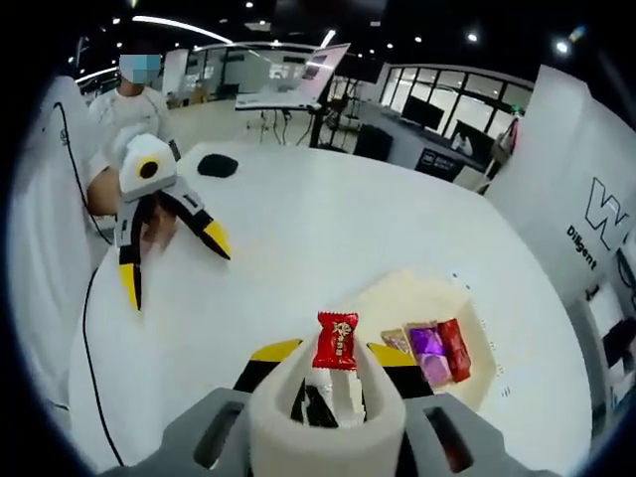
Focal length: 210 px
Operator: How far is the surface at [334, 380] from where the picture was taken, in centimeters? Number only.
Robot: 17.7
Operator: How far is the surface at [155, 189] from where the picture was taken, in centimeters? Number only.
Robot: 17.4
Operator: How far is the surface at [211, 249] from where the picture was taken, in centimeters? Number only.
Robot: 25.0
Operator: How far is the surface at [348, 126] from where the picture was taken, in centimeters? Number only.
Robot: 365.2
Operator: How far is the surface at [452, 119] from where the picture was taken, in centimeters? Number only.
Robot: 314.5
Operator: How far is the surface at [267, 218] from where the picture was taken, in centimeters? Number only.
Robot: 32.2
